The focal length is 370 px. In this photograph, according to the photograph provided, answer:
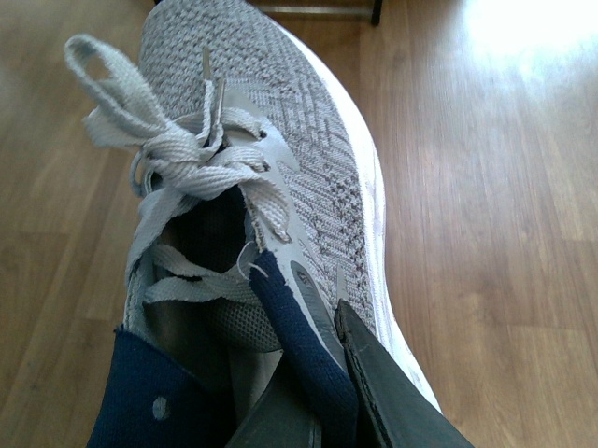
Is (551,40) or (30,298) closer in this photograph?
(30,298)

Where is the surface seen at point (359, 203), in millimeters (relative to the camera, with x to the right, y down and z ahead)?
(21, -9, 131)

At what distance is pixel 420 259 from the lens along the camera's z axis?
0.562m

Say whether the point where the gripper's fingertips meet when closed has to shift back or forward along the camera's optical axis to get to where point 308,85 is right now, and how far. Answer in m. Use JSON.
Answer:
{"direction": "forward", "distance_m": 0.049}

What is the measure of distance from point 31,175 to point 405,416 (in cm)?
81.8

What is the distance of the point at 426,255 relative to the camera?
1.856 feet

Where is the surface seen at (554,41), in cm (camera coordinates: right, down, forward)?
(53.8, -39.4, 77.7)

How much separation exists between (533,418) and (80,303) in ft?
2.163

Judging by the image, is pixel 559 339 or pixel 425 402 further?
pixel 559 339

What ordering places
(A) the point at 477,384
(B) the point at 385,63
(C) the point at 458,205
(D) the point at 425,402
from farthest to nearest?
(B) the point at 385,63 → (C) the point at 458,205 → (A) the point at 477,384 → (D) the point at 425,402

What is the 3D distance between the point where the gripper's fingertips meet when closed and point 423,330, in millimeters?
466

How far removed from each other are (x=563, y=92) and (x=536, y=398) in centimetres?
56.8

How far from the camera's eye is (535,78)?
0.725 meters

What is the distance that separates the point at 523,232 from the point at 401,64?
1.343 ft

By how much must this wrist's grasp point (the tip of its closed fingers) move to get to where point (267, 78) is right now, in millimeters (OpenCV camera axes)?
(-20, -82, 47)

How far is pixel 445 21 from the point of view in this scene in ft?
2.677

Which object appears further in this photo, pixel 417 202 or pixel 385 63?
pixel 385 63

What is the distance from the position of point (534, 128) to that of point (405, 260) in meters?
0.365

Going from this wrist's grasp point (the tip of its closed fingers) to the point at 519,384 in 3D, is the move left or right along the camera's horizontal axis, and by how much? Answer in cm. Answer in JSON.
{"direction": "right", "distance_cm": 28.0}

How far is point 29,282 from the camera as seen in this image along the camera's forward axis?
0.597 meters

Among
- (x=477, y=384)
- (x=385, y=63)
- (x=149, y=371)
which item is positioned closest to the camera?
(x=149, y=371)

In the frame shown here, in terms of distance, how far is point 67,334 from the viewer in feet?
1.842

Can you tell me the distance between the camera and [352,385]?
0.217 feet

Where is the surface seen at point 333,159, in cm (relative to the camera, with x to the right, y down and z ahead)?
(1.2, -2.5, 13.4)

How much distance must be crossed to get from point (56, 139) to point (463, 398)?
82.5 cm

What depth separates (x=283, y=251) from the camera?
8.1 centimetres

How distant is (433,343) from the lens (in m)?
0.510
